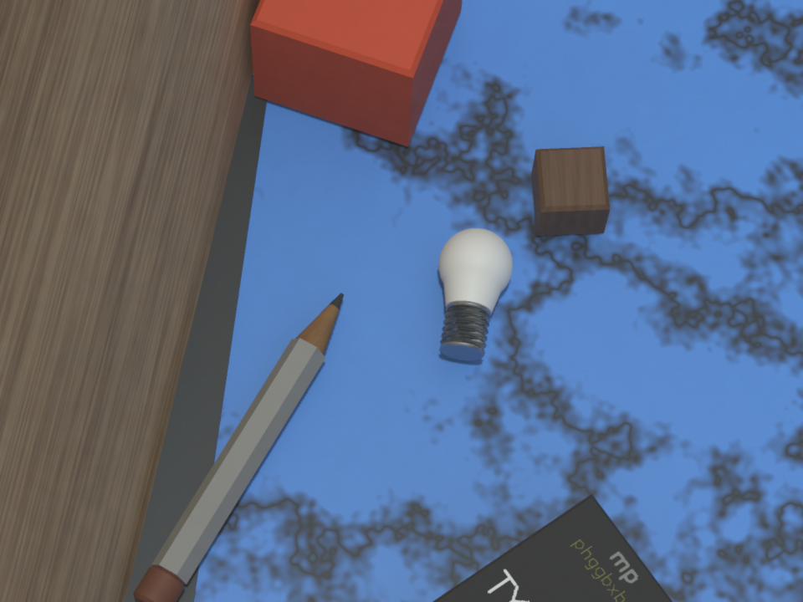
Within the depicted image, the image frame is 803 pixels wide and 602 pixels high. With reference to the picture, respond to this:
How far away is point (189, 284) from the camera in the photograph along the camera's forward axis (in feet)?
2.09

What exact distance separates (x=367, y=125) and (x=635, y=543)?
132mm

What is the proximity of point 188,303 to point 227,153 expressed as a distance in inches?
1.76

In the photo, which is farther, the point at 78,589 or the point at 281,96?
the point at 281,96

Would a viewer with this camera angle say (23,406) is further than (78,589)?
No

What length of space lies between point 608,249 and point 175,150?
147 mm

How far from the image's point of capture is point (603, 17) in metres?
0.69

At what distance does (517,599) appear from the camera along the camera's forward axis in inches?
23.83

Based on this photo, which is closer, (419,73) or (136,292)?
(136,292)

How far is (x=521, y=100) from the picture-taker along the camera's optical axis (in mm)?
685

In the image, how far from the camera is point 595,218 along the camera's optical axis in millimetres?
660

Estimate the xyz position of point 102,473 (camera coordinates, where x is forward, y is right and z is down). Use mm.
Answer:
(553, -65, 38)

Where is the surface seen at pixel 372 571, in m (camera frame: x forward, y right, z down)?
(0.636, -0.007, 0.068)

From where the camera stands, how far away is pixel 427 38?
64.2 centimetres

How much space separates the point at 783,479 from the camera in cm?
64.8

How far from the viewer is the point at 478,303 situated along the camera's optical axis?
2.123 ft

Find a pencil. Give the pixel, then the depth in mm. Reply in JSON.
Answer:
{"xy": [237, 461], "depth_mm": 634}

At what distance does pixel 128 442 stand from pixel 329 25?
126mm
